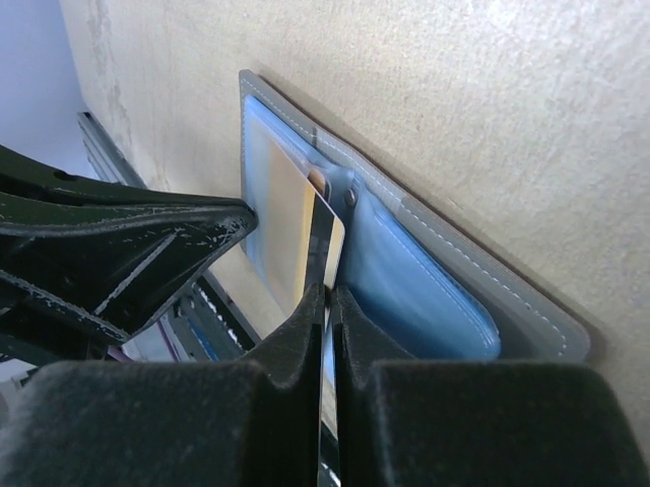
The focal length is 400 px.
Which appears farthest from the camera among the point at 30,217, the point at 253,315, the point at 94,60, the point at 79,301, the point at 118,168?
the point at 118,168

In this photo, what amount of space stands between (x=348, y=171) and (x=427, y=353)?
0.06 metres

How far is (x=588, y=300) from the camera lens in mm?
88

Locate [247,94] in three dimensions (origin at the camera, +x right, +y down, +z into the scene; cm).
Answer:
(-3.6, -6.6, 17.0)

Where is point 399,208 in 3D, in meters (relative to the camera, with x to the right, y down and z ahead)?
(0.021, -0.012, 0.121)

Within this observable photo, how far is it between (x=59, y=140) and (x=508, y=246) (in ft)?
2.24

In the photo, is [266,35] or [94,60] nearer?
[266,35]

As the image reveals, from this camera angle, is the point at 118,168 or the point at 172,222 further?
the point at 118,168

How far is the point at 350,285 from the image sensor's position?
14.9 cm

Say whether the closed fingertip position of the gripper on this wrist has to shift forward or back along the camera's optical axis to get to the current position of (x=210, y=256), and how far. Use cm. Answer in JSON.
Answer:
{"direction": "forward", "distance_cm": 3.7}

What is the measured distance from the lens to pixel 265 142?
167mm

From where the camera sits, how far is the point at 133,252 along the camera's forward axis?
168 millimetres

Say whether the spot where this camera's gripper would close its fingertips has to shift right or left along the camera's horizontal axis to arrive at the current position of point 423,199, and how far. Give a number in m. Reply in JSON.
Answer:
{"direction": "right", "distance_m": 0.028}

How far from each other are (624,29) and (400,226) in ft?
0.23

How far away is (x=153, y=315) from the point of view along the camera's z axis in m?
0.19

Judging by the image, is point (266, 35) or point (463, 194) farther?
point (266, 35)

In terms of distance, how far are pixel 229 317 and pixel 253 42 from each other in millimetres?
205

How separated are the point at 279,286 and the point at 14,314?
110 millimetres

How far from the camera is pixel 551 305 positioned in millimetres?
92

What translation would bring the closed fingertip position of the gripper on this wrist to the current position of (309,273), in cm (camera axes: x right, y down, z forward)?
(-0.8, -0.6, 1.6)

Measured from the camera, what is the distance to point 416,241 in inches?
4.67

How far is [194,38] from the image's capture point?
0.21 metres

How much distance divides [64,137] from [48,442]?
2.289 ft

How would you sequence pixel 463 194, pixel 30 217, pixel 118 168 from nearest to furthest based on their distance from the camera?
pixel 463 194 < pixel 30 217 < pixel 118 168

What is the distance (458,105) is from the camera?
10.0 centimetres

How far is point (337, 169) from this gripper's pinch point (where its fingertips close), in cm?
4.5

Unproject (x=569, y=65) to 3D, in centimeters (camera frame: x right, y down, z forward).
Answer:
(4.7, -3.6, 7.8)
